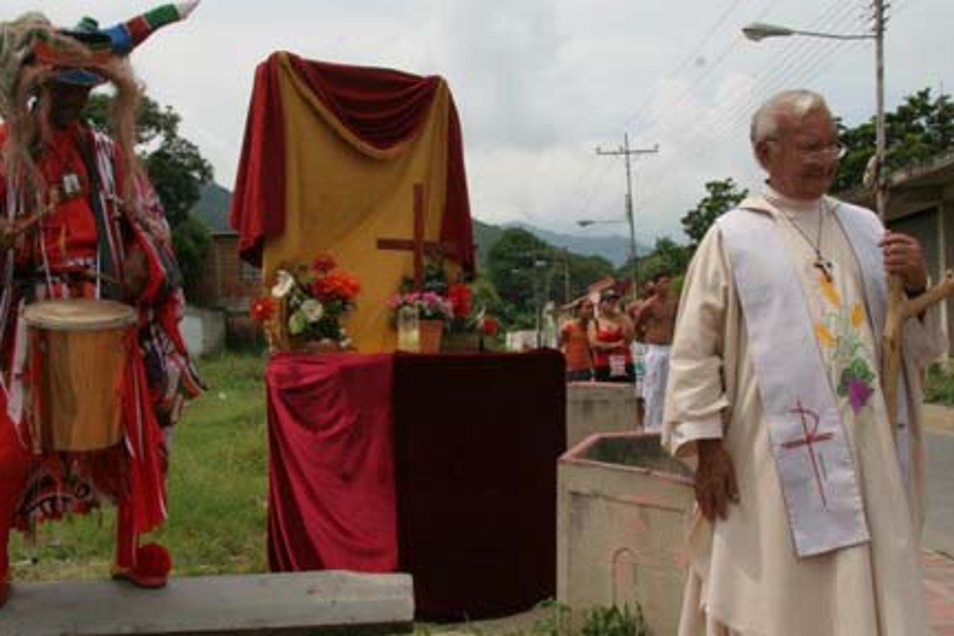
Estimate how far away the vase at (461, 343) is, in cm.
595.3
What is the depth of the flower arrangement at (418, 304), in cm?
587.9
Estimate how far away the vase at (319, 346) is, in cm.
581.2
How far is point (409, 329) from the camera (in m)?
5.852
